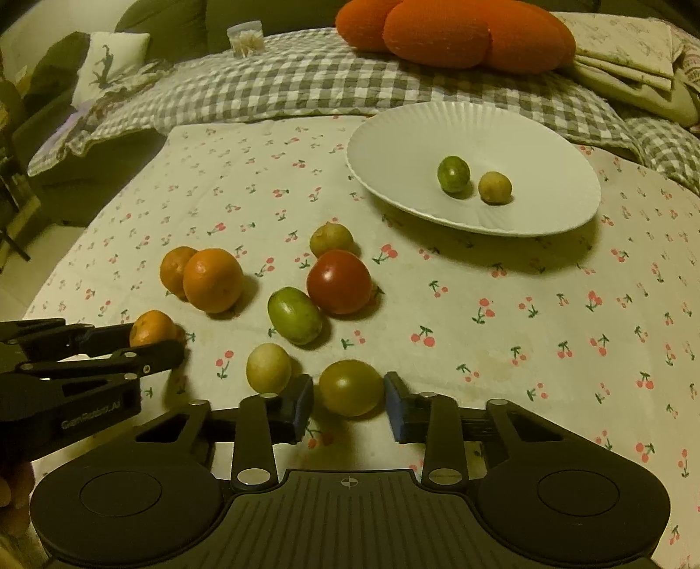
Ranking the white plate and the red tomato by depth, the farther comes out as the white plate.
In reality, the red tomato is 38 mm wide.
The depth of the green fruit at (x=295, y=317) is 176 mm.
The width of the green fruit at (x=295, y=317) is 35 mm.
